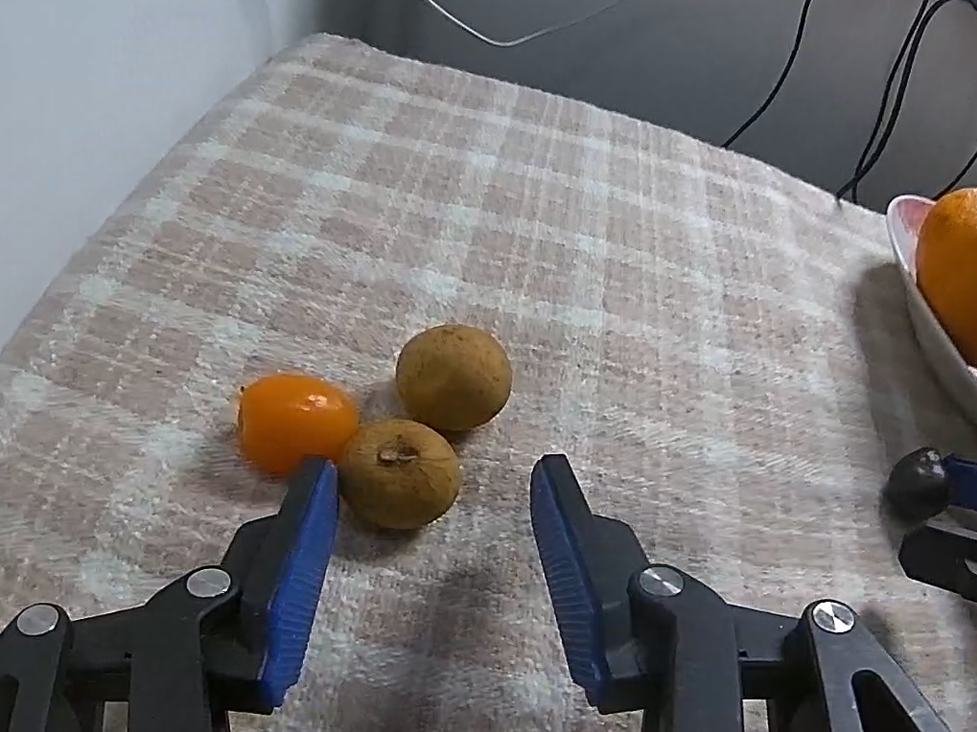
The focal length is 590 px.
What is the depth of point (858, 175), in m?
0.391
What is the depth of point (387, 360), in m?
0.164
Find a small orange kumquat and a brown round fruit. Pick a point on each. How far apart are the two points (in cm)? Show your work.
Small orange kumquat: at (295, 421), depth ≈ 12.6 cm
Brown round fruit: at (400, 472), depth ≈ 12.0 cm
Offset in the image plane ≈ 2.5 cm
Depth offset = 12.6 - 12.0 = 0.6 cm
Straight-line distance = sqrt(offset in the image plane^2 + depth offset^2) = sqrt(2.5^2 + 0.6^2) = 2.6 cm
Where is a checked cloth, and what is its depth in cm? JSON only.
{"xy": [543, 218], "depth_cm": 21.7}
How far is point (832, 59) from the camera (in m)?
0.345
